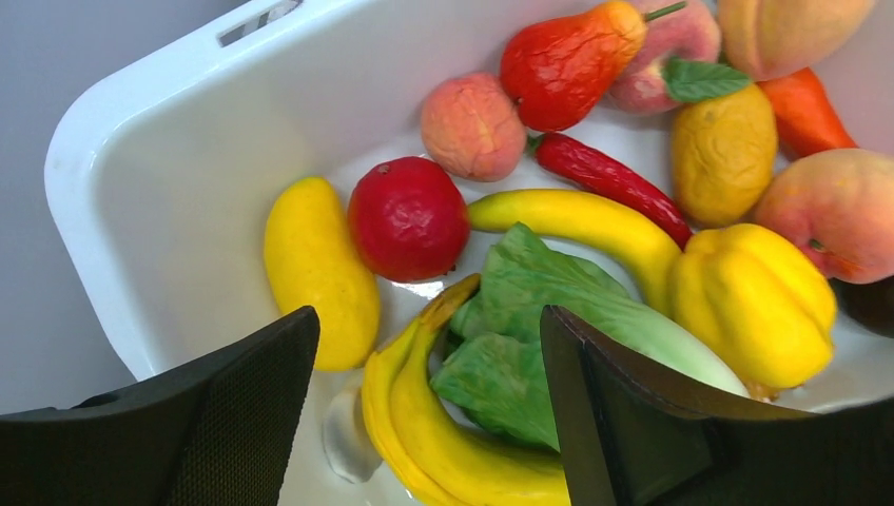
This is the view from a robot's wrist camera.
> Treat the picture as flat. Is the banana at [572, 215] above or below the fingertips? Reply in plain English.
The banana at [572, 215] appears above the fingertips in the picture.
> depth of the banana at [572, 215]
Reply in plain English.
The range from the camera to the banana at [572, 215] is 0.280 m.
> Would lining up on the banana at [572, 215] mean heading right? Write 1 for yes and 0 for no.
1
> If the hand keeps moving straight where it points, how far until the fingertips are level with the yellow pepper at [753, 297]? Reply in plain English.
Along where the gripper points, the separation between its tips and the yellow pepper at [753, 297] is 0.051 m.
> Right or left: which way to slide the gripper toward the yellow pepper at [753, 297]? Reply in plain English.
The yellow pepper at [753, 297] lies to the gripper's right.
